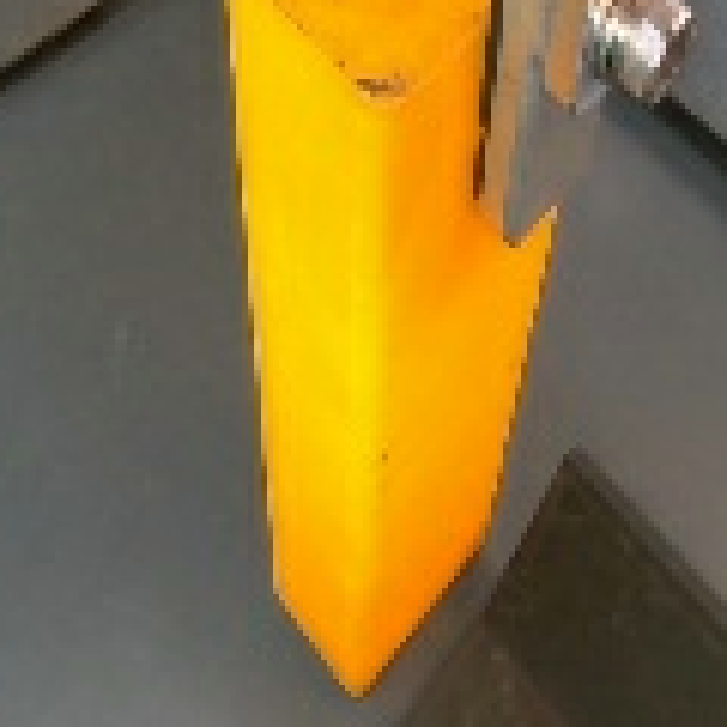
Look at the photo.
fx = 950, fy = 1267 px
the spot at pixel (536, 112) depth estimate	5.2 inches.
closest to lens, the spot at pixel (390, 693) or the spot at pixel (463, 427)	The spot at pixel (463, 427).
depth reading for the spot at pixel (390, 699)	9.3 inches.
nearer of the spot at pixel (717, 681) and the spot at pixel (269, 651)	The spot at pixel (717, 681).
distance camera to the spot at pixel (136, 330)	11.0 inches.
